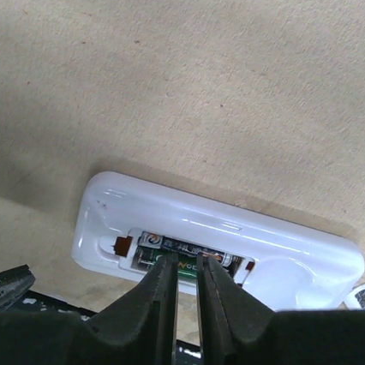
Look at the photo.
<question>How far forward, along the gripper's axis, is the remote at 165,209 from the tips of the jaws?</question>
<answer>1.5 centimetres.</answer>
